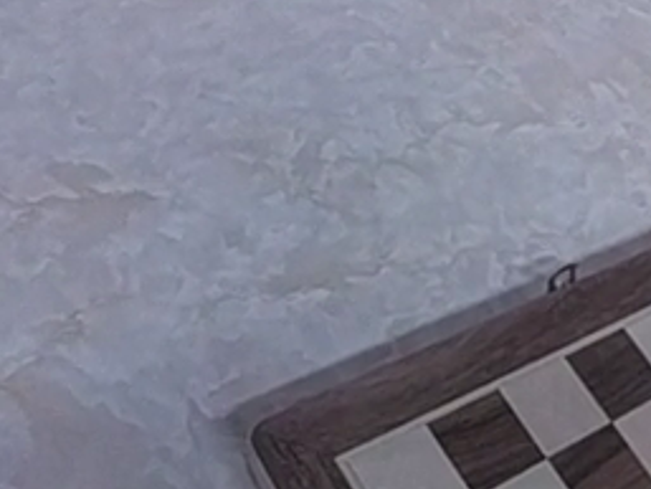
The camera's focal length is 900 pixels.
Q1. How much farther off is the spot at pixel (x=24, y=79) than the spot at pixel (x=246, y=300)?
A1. 5.3 cm

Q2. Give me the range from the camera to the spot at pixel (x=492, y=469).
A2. 28.3 cm

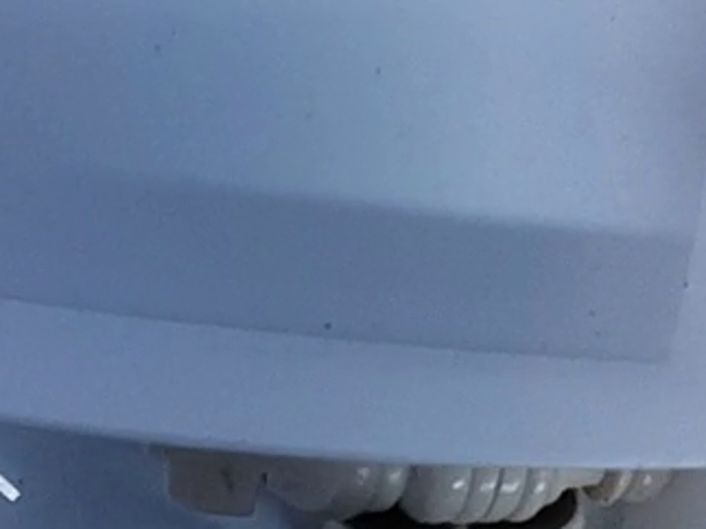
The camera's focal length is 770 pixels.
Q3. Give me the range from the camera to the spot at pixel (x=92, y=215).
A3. 8.4 cm

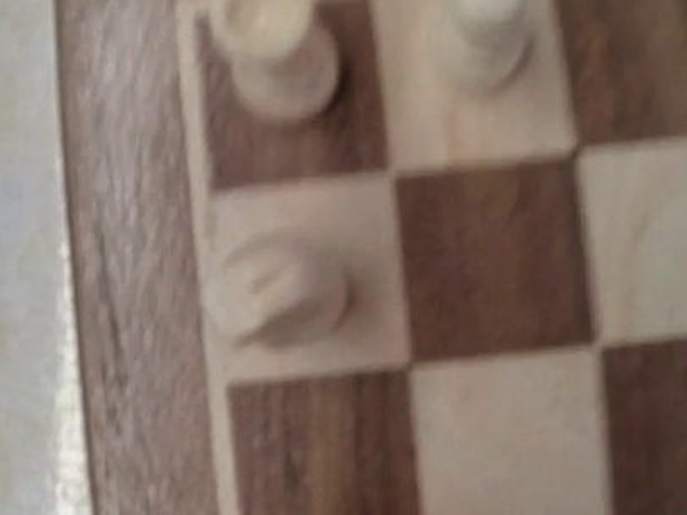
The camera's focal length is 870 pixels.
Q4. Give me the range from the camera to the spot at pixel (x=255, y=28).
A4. 11.1 cm

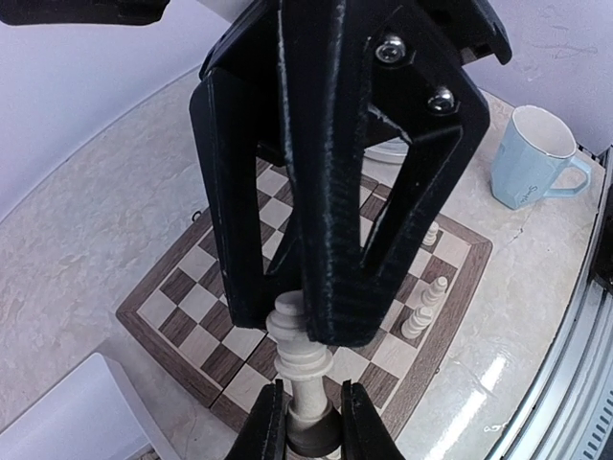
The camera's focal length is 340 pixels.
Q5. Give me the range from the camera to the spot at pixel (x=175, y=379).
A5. 27.0 cm

